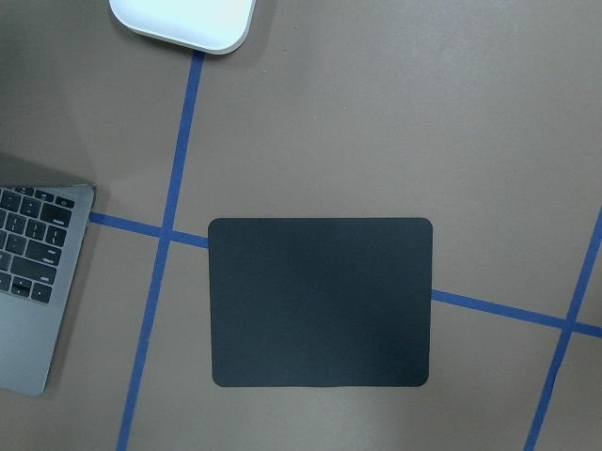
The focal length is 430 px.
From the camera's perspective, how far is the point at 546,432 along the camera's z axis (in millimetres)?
430

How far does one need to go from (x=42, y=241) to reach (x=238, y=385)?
22.9 centimetres

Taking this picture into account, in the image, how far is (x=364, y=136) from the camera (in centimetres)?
39.6

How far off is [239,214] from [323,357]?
16.0 centimetres

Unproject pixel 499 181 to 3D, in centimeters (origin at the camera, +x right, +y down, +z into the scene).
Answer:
(18.3, -3.9, 40.1)

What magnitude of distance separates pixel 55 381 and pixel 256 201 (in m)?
0.266

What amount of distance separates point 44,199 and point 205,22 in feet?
0.707

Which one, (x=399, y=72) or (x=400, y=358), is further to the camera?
(x=400, y=358)

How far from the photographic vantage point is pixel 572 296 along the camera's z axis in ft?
1.358

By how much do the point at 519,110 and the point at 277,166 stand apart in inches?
8.91

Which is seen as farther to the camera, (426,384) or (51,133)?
(426,384)

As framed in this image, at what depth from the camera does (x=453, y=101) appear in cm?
39.2

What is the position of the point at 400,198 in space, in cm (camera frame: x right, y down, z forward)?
(9.2, -2.3, 40.3)

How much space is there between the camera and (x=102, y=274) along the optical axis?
412mm

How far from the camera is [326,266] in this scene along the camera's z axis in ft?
1.346

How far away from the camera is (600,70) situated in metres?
0.389

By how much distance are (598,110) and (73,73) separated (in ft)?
1.564

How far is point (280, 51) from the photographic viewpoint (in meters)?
0.387

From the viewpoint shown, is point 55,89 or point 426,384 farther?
point 426,384

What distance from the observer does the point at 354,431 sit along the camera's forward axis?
1.412ft

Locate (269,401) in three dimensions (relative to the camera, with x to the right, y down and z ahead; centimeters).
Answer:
(-3.1, 17.5, 42.7)
